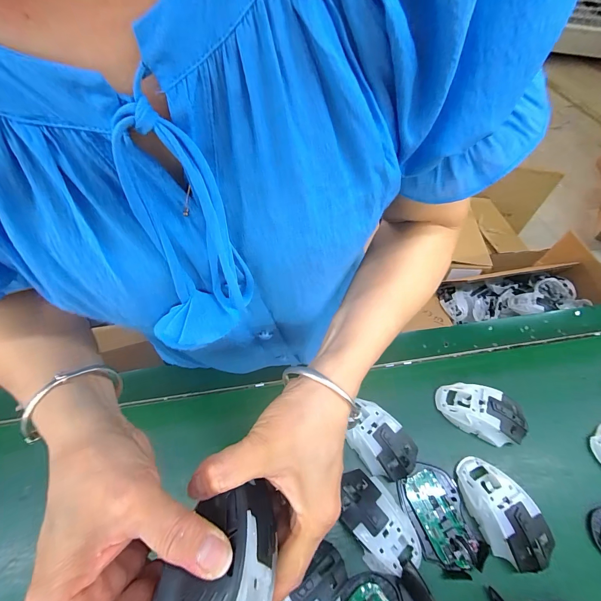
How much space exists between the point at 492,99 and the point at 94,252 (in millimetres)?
216

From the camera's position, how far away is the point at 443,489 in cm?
38.6

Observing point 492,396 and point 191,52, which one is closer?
point 191,52

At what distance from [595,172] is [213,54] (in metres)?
2.566

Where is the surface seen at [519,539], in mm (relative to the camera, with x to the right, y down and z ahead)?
(241, 263, 342)

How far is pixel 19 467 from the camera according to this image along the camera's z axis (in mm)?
420

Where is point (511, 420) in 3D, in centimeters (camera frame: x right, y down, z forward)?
(28.0, 15.9, 41.3)

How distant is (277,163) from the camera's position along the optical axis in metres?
0.153

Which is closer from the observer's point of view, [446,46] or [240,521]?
[446,46]

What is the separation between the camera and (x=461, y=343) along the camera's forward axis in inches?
19.79

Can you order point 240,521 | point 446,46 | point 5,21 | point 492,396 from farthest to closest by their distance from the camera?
1. point 492,396
2. point 240,521
3. point 446,46
4. point 5,21

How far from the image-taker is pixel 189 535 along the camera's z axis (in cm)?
14.7

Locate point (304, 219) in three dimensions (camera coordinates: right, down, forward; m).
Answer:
(0.002, -0.045, 0.173)

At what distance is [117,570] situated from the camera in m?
0.152

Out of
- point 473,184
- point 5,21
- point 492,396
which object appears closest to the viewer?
point 5,21

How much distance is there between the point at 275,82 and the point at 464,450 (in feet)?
1.563

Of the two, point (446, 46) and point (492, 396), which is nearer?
point (446, 46)

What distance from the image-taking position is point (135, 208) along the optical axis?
0.157 m

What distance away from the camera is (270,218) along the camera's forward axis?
174mm

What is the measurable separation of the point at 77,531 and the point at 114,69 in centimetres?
20.1

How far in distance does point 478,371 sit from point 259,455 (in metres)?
0.456

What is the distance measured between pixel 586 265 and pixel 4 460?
1.299 meters

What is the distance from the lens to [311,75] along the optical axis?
0.437 ft
